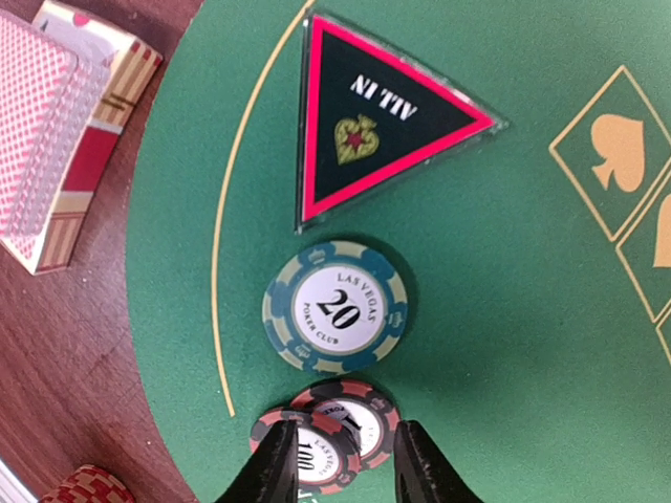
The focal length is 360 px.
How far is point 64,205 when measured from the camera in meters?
0.097

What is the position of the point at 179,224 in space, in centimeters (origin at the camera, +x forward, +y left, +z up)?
(10.8, 5.2, 0.8)

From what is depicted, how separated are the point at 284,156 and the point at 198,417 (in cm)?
9.8

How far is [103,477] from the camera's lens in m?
0.121

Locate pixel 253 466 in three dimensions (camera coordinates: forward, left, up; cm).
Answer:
(6.8, 2.0, -4.9)

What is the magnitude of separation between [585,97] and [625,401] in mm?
124

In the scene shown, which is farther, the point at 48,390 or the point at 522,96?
the point at 48,390

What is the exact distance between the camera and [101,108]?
0.090 meters

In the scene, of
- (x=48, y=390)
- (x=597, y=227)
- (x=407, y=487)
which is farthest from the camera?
(x=48, y=390)

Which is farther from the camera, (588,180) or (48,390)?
(48,390)

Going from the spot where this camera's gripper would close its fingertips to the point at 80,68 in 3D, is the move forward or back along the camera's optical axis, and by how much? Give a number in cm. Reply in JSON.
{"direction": "back", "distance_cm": 1.7}

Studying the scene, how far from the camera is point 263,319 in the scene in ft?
0.353

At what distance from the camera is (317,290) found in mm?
101

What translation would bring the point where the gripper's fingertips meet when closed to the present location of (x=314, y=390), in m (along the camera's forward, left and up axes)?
(0.017, 0.010, 0.009)

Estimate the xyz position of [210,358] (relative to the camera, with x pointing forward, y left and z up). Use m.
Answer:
(0.113, 0.045, -0.038)

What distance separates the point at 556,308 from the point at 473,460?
0.213ft

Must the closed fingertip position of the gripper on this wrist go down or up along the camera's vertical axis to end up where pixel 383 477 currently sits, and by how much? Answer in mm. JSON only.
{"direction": "down", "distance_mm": 32}

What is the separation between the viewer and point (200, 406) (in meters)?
0.115

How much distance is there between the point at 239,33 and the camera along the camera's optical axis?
10.0 cm

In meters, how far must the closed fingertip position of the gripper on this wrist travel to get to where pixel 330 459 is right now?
0.024

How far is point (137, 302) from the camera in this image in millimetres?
112

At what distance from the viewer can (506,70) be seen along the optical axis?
0.098 meters

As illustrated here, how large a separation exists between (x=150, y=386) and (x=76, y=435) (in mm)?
70

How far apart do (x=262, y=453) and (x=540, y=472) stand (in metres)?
0.119

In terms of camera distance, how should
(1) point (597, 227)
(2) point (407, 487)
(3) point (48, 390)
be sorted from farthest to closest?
(3) point (48, 390) → (1) point (597, 227) → (2) point (407, 487)

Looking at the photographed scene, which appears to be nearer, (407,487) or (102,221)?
(407,487)

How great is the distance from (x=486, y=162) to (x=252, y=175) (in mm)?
72
